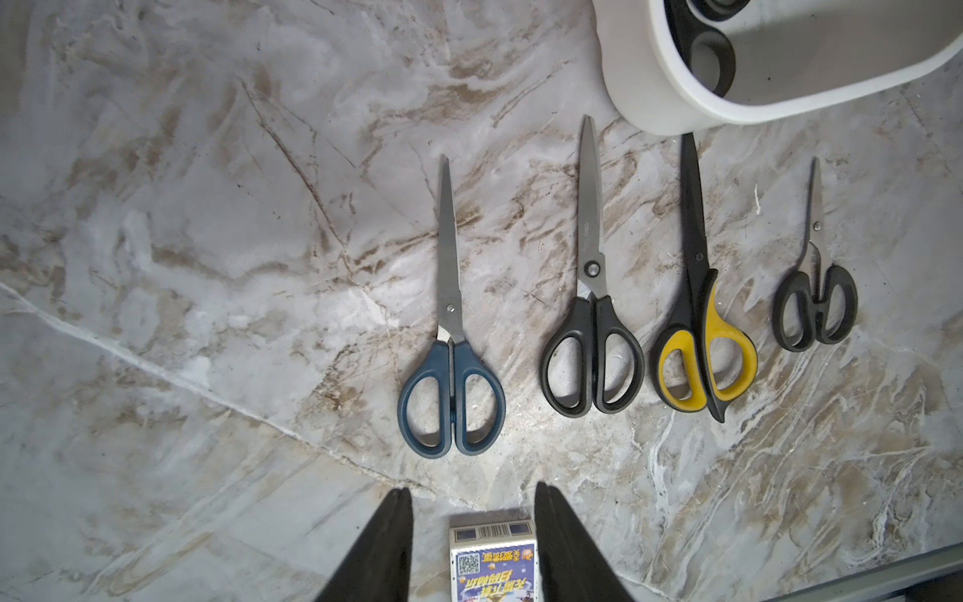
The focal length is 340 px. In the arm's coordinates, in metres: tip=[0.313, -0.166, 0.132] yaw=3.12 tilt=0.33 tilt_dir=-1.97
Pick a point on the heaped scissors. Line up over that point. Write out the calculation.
Heaped scissors: pixel (453, 362)
Spot straight below the gripper: (454, 371)
Offset right in the image ≈ 0.000 m
Offset up in the image ≈ 0.004 m
Image right, in the arm's axes = (cos(yaw), sin(yaw)) = (cos(3.12), sin(3.12)) = (-1.000, 0.022)
Image up, in the arm's axes = (-sin(yaw), cos(yaw)) = (-0.022, -1.000)
Move = offset right × image right + offset up × image up = 0.000 × (-1.000, 0.022) + 0.004 × (-0.022, -1.000) = (0.000, -0.004) m
New position = tip + move = (0.313, -0.166) + (0.000, -0.004) = (0.313, -0.170) m
Length of the move = √(0.000² + (-0.004)²) = 0.004 m
Already lined up (within 0.02 m)? 0.004 < 0.02, so yes
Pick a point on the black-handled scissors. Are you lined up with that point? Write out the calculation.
Black-handled scissors: pixel (830, 277)
Spot straight below the gripper: (454, 371)
Offset right in the image ≈ 0.249 m
Offset up in the image ≈ 0.049 m
Image right, in the arm's axes = (cos(yaw), sin(yaw)) = (cos(3.12), sin(3.12)) = (-1.000, 0.022)
Image up, in the arm's axes = (-sin(yaw), cos(yaw)) = (-0.022, -1.000)
Move = offset right × image right + offset up × image up = 0.249 × (-1.000, 0.022) + 0.049 × (-0.022, -1.000) = (-0.250, -0.044) m
New position = tip + move = (0.313, -0.166) + (-0.250, -0.044) = (0.063, -0.210) m
Length of the move = √((-0.250)² + (-0.044)²) = 0.254 m
Lined up (within 0.02 m)? 0.254 ≥ 0.02, so no
